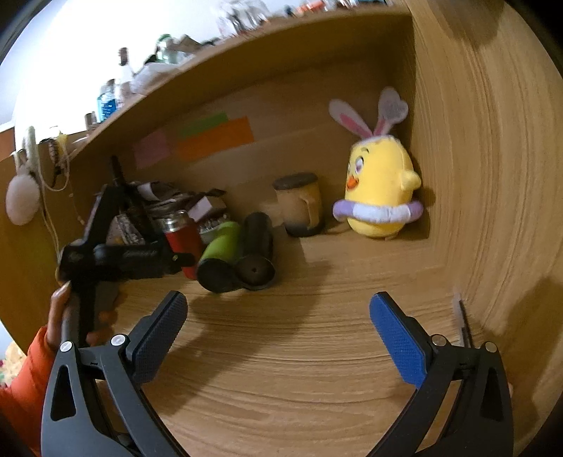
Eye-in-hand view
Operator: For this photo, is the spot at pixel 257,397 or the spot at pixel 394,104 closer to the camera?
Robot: The spot at pixel 257,397
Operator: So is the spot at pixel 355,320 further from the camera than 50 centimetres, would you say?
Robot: No
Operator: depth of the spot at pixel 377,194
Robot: 30 centimetres
